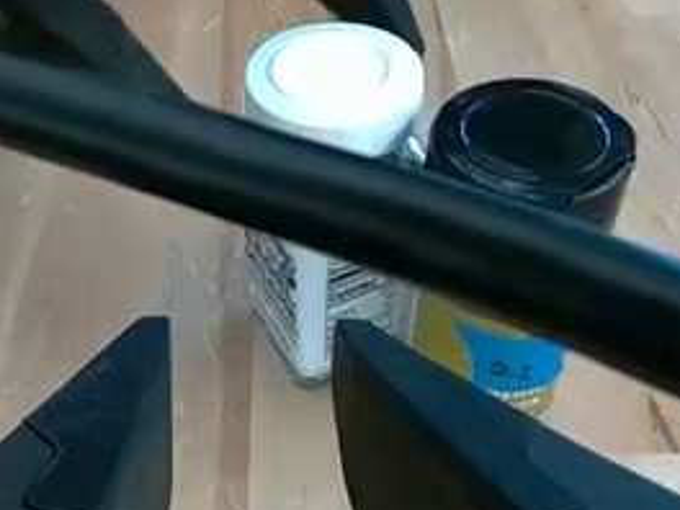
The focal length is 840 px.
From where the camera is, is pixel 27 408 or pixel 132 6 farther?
pixel 132 6

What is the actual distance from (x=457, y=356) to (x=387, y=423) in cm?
14.2

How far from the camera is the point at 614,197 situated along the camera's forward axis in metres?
0.190

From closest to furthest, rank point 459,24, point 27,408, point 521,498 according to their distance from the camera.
point 521,498
point 27,408
point 459,24

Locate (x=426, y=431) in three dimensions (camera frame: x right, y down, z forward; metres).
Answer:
(0.007, 0.016, 0.078)

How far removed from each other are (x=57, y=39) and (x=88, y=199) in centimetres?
14.4

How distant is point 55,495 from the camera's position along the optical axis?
59mm

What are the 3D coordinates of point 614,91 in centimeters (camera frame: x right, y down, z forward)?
(11.3, -7.0, 37.9)

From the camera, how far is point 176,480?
0.809 feet

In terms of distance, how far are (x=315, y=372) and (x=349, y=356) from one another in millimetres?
165

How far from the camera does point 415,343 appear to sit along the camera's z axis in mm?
239

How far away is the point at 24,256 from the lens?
304 millimetres

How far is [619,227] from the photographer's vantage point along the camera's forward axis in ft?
1.063

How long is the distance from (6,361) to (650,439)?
0.201 meters

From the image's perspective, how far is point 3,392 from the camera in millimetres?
263

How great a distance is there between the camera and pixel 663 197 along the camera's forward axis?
0.335 metres

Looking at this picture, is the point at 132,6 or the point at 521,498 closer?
the point at 521,498

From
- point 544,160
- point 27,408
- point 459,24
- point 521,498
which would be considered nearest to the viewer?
point 521,498

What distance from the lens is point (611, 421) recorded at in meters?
0.268

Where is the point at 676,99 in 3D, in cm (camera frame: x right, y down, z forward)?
(13.6, -6.5, 37.5)

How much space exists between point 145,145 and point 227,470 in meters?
0.214

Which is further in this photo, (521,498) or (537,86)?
(537,86)
